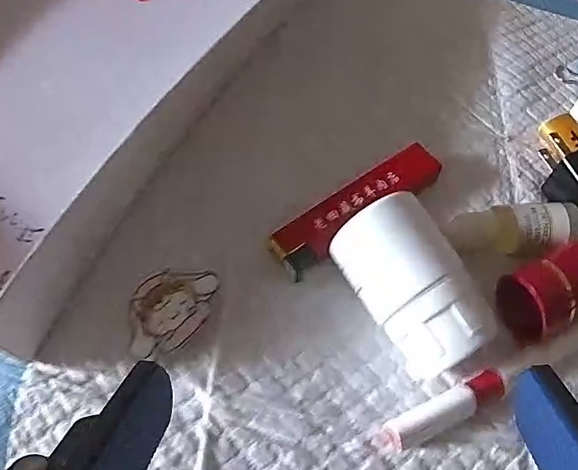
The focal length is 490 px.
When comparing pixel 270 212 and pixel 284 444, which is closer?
pixel 284 444

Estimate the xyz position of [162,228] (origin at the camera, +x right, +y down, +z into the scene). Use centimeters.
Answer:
(-5.3, -0.3, 19.8)

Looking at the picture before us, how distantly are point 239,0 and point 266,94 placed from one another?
83mm

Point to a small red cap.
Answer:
[555, 289]

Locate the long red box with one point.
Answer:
(326, 221)

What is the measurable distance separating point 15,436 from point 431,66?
0.865 ft

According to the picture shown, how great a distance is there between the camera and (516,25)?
0.267m

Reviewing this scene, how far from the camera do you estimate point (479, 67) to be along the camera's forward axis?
0.809 feet

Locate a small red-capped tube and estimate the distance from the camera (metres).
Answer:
[440,412], 0.152 metres

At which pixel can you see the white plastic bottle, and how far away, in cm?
[408, 281], 15.2 cm

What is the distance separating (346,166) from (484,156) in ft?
0.222

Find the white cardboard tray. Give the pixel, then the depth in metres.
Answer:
(47, 78), 0.241 metres

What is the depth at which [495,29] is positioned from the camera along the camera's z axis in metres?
0.263

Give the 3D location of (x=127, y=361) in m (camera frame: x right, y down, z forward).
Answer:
(-0.061, 0.046, 0.171)

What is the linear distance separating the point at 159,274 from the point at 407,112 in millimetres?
138

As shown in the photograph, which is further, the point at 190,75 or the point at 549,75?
the point at 549,75

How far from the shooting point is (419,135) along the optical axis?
8.73 inches

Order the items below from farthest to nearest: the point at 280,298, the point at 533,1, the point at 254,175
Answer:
the point at 533,1 → the point at 254,175 → the point at 280,298

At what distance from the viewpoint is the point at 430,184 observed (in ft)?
0.669

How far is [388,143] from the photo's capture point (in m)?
0.219

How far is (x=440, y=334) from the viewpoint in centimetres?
14.7

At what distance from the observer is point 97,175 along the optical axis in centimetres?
16.2
